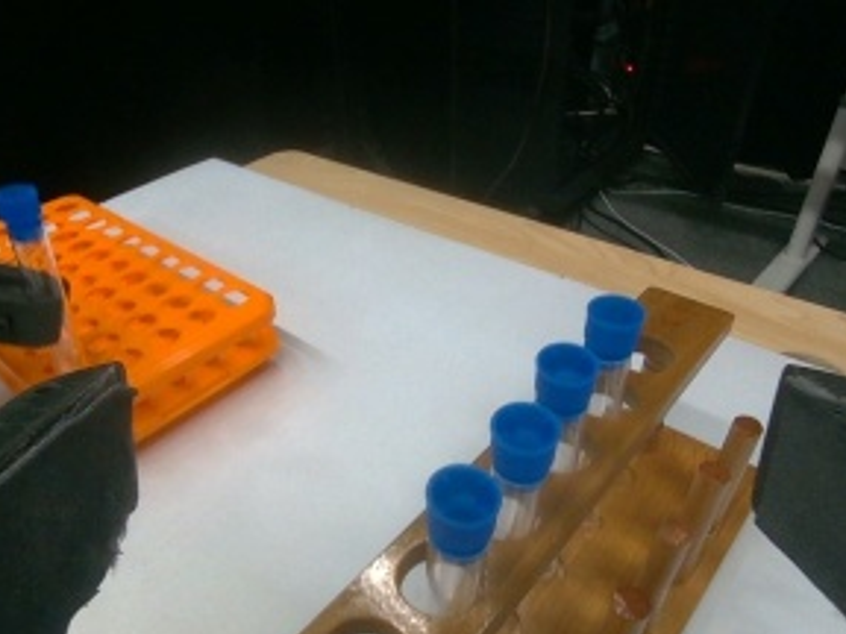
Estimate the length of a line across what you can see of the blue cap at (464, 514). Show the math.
Actual span ≈ 2.1 cm
Edge pixels: (464, 465), (464, 562)
Apparent span = 562 - 465 = 97 px
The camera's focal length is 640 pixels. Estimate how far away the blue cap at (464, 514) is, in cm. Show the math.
Distance from the camera = focal length × actual span / apparent span = 640 × 2.1 / 97 = 13.9 cm
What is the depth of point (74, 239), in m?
0.42
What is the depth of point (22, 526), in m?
0.06
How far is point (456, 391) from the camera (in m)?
0.35
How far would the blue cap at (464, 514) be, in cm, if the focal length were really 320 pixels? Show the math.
Distance from the camera = focal length × actual span / apparent span = 320 × 2.1 / 97 = 6.9 cm
